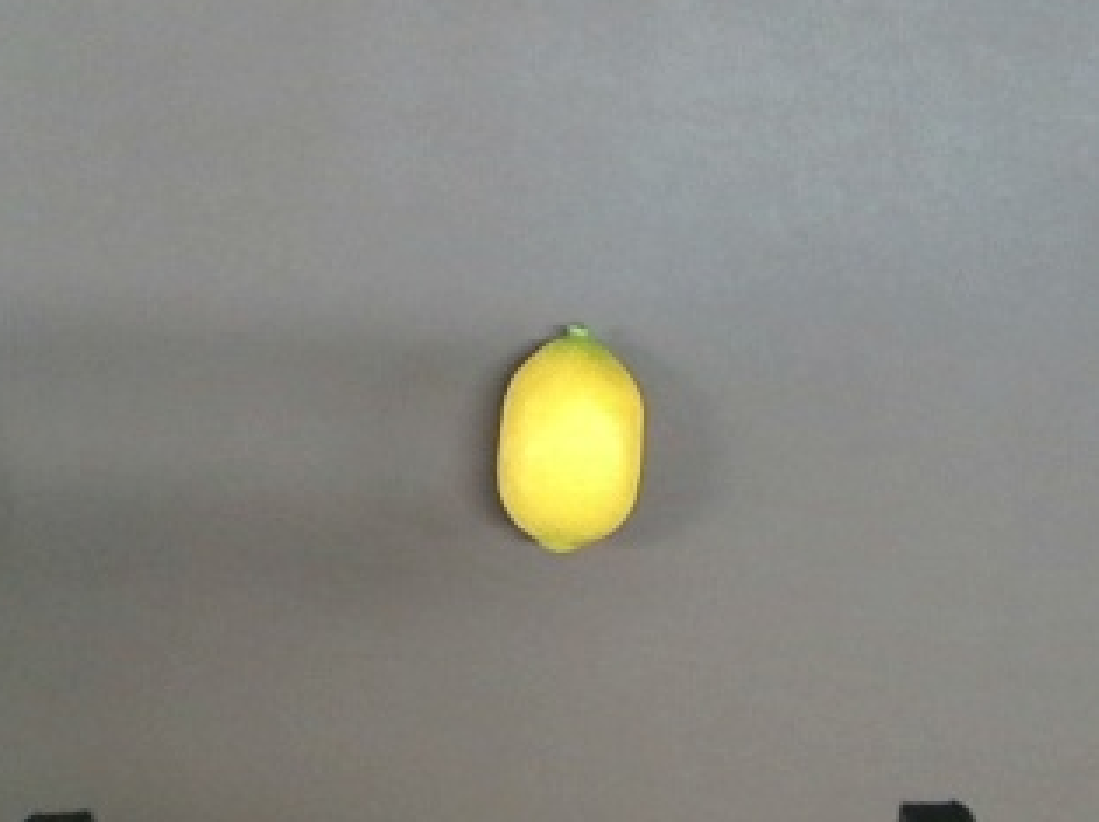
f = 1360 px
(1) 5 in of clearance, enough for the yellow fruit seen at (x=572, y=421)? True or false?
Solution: True.
